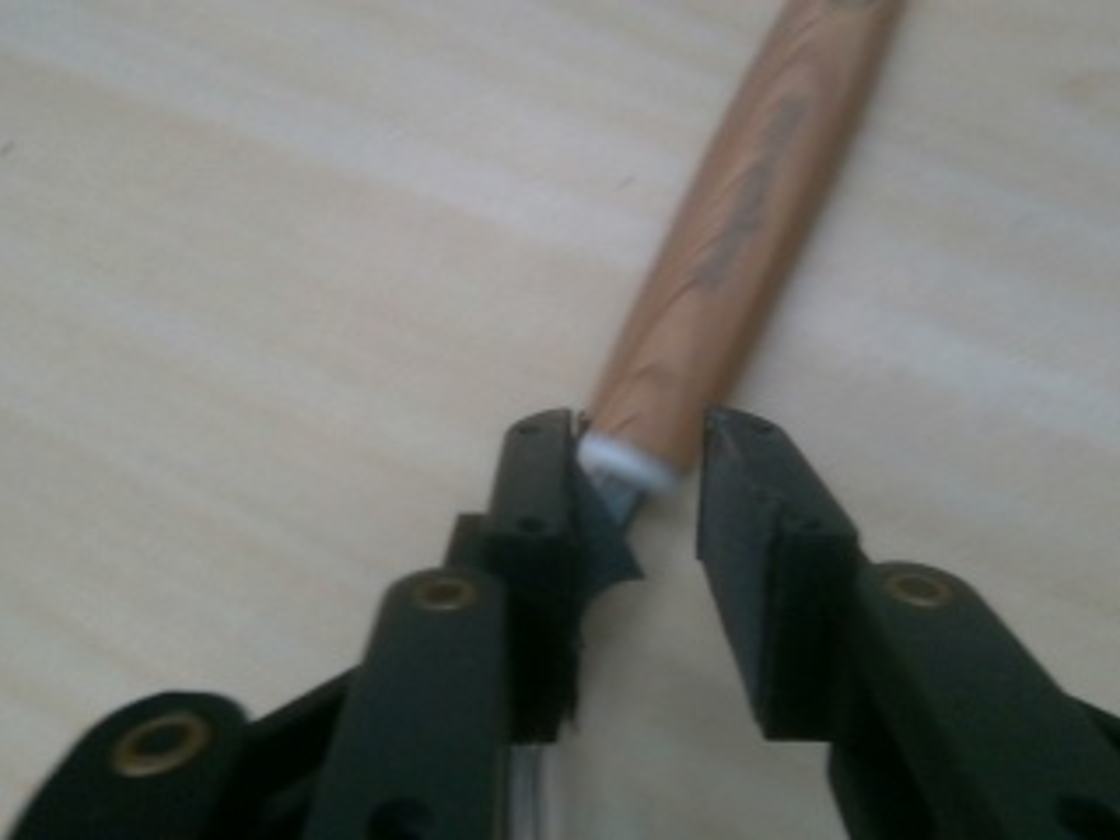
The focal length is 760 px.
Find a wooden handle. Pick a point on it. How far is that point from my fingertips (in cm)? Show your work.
Where the fingertips would meet: pixel (629, 464), depth ~ 11.2 cm
Wooden handle: pixel (733, 243), depth ~ 14.1 cm
Ahead = object depth - fingertip depth = 14.1 - 11.2 = 2.9 cm
Right of the fingertips ~ 2.2 cm
Down from the fingertips ~ -3.9 cm
Total distance = sqrt(ahead**2 + right**2 + down**2) = sqrt(2.9**2 + 2.2**2 + (-3.9)**2) = 5.3 cm
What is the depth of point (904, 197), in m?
0.147
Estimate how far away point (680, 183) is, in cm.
15.6
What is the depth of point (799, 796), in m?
0.143
